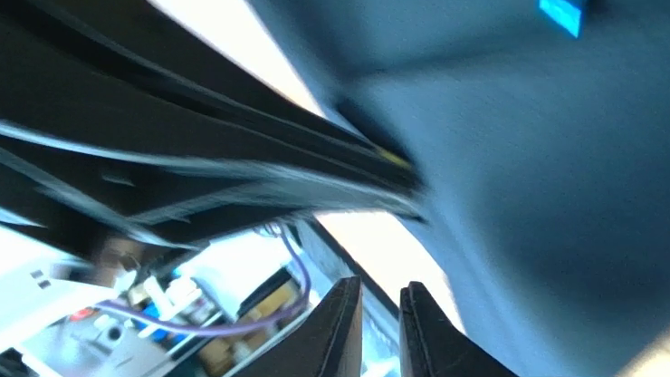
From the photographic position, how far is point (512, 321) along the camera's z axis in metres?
0.19

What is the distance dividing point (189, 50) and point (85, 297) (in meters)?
0.41

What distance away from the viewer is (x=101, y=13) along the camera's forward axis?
0.14 m

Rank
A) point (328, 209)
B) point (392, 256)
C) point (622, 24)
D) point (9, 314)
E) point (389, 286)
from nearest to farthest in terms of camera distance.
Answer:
1. point (622, 24)
2. point (328, 209)
3. point (392, 256)
4. point (389, 286)
5. point (9, 314)

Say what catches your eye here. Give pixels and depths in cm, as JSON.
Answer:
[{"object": "napkin", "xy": [626, 143], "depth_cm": 8.7}]

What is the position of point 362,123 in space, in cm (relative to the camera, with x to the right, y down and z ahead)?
(0.9, -2.0, 18.9)

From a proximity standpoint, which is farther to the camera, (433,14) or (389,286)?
(389,286)

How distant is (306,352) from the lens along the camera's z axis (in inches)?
3.69

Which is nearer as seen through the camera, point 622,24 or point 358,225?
point 622,24

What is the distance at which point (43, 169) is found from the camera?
14.3 centimetres

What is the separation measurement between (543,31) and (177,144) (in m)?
0.09

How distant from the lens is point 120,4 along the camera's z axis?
13.8cm

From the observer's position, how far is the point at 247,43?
25.3 centimetres

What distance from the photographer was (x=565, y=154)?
0.10 metres

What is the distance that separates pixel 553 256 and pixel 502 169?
25mm

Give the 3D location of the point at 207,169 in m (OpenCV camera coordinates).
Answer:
(-0.034, -0.005, 0.163)

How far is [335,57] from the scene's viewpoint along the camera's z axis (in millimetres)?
172

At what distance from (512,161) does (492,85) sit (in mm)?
19
